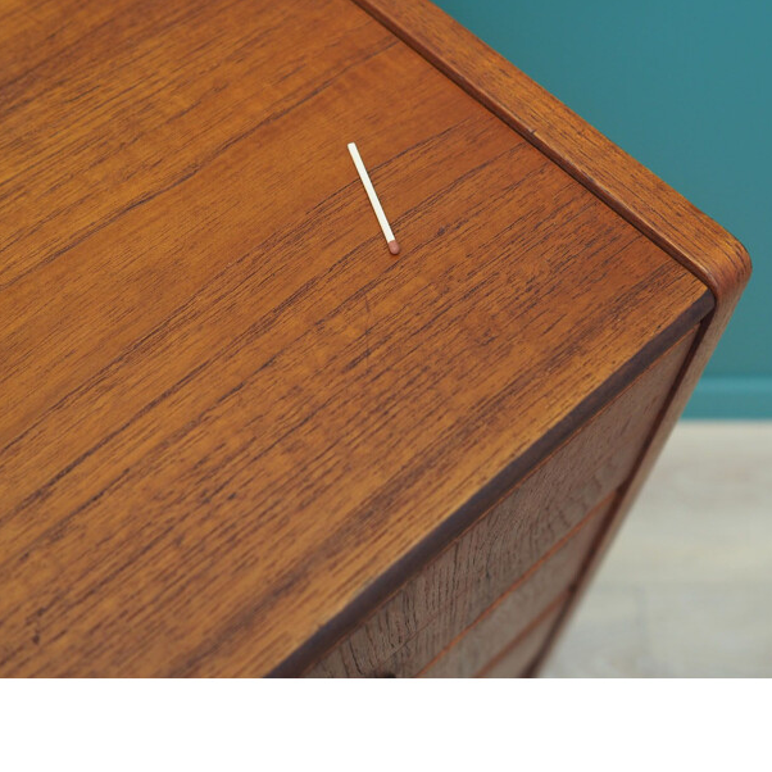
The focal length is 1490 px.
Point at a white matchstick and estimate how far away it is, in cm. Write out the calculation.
Location: (373, 200)
Opposite edges: (350, 144), (396, 253)
Apparent span = sqrt((396 - 350)^2 + (253 - 144)^2) = 118 px
Actual span ≈ 4.1 cm
Depth = focal length * actual span / apparent span = 1490 * 4.1 / 118 = 51.8 cm
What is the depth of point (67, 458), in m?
0.478
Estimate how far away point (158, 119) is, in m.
0.553
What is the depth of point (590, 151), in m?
0.541
